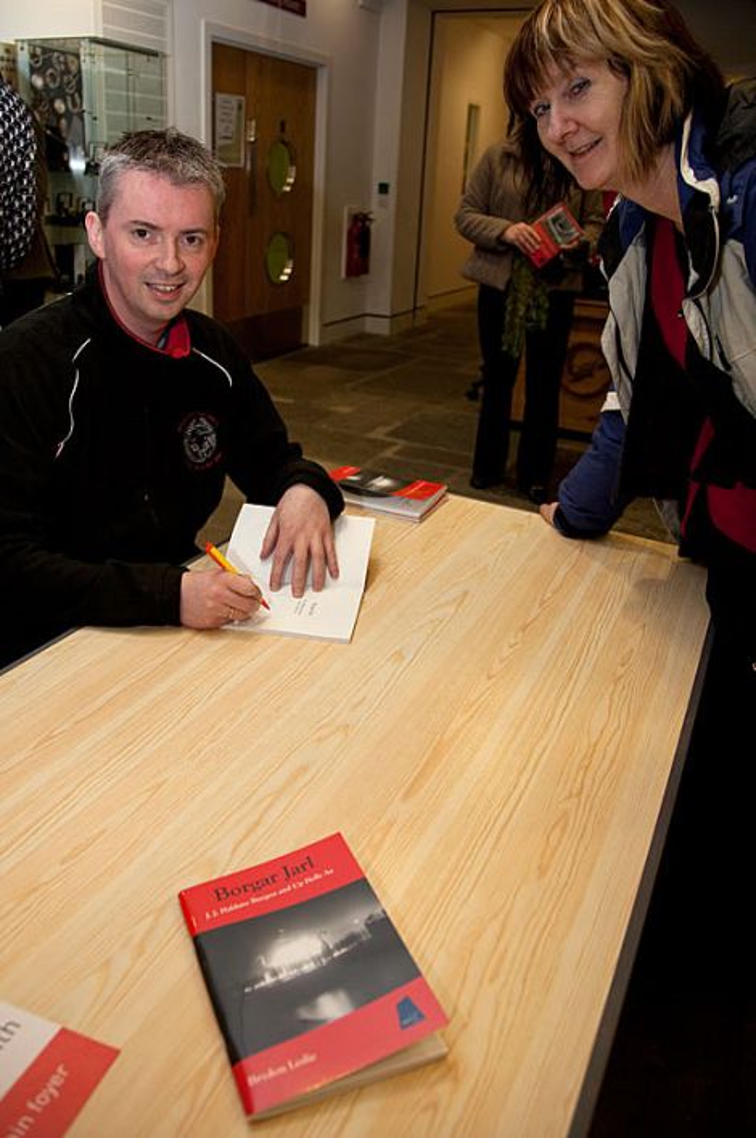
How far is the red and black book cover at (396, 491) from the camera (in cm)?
184.3
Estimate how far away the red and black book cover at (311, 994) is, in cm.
75.9
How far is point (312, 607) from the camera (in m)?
1.443
